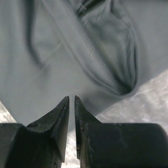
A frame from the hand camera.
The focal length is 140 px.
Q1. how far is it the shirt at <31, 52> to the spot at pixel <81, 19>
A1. 7.3 centimetres

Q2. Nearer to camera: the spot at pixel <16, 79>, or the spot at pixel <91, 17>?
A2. The spot at pixel <91, 17>

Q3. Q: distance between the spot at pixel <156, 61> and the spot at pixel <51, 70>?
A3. 12.8 centimetres

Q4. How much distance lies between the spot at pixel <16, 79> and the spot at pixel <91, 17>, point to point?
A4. 12.6 centimetres

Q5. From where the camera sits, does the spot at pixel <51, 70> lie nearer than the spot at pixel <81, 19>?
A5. No

